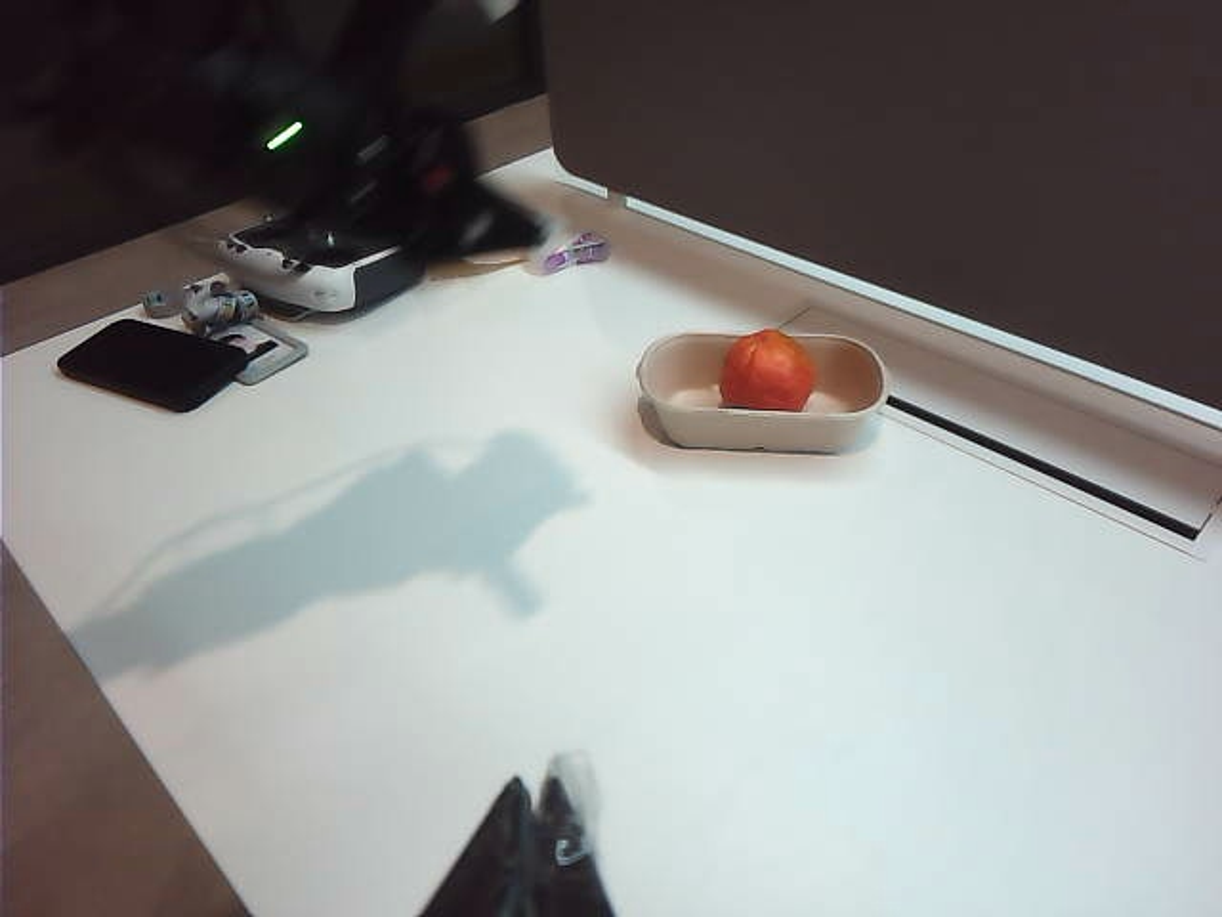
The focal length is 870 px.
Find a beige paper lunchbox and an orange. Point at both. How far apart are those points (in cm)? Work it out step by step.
Beige paper lunchbox: pixel (667, 413), depth ≈ 65.8 cm
Orange: pixel (766, 369), depth ≈ 65.4 cm
Gap in the image plane ≈ 8.2 cm
Depth gap = 65.8 − 65.4 = 0.4 cm
Straight-line distance = √(gap in the image plane² + depth gap²) = √(8.2² + 0.4²) = 8.2 cm
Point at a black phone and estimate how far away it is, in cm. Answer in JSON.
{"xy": [149, 362], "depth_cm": 78.7}
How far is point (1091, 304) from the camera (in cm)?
68.3
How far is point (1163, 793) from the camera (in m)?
0.45
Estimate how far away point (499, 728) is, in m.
0.49
